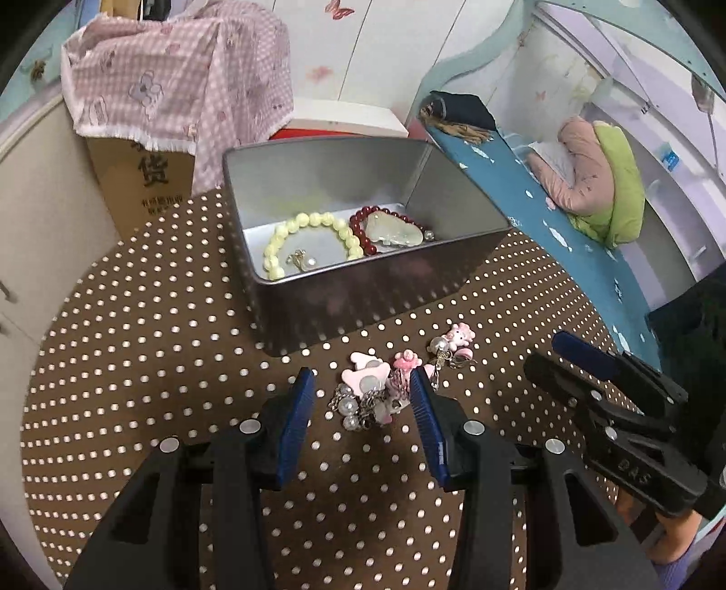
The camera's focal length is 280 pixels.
Which is at a greater distance from the camera, the open metal tin seen at (363, 295) or the pale jade pendant seen at (393, 232)?
(A) the open metal tin
(B) the pale jade pendant
(B)
Report the depth value at the small pearl earring seen at (300, 260).
(A) 12 cm
(B) 17 cm
(B)
What distance is the round brown polka-dot table seen at (159, 341) from the camera at?
(A) 7 cm
(B) 13 cm
(C) 4 cm
(B)
is the point at (520, 453) behind the point at (557, 149) depth-wise
(A) No
(B) Yes
(A)
The point at (302, 400) or the point at (567, 388): which one is farther away from the camera?
(A) the point at (567, 388)
(B) the point at (302, 400)
(A)
please estimate depth for the point at (248, 442)
(A) 7 cm
(B) 4 cm
(C) 11 cm
(D) 3 cm
(A)
What is the distance between the camera and the point at (362, 300)?
(A) 13 cm
(B) 37 cm
(C) 26 cm
(D) 19 cm
(A)
How far is the point at (426, 246) from where the picture was taken?
(A) 6 cm
(B) 11 cm
(B)
